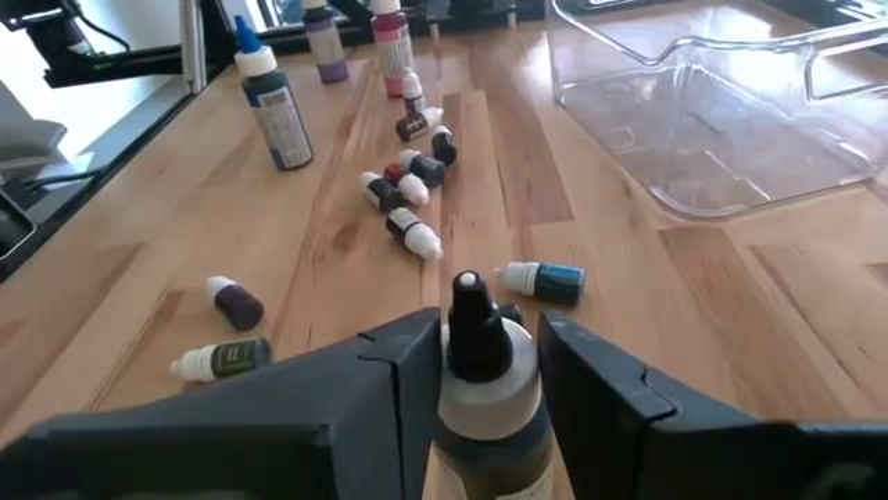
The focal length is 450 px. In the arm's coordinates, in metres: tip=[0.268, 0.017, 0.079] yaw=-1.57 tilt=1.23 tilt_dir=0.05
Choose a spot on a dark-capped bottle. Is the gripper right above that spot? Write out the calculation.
Dark-capped bottle: pixel (477, 382)
Spot straight below the gripper: (496, 325)
Error right in the picture ~ -0.005 m
Error up in the picture ~ -0.016 m
Picture right, in the arm's axes = (cos(yaw), sin(yaw)) = (cos(-1.57), sin(-1.57)) = (0.001, -1.000)
Picture up, in the arm's axes = (-sin(yaw), cos(yaw)) = (1.000, 0.001)
Move = error right * picture right + error up * picture up = -0.005 * (0.001, -1.000) + (-0.016) * (1.000, 0.001) = (-0.016, 0.005) m
Target = tip + move = (0.268, 0.017) + (-0.016, 0.005) = (0.252, 0.022) m
Length of the move = sqrt((-0.016)**2 + 0.005**2) = 0.017 m
Lined up (within 0.02 m)? 0.017 < 0.02, so yes
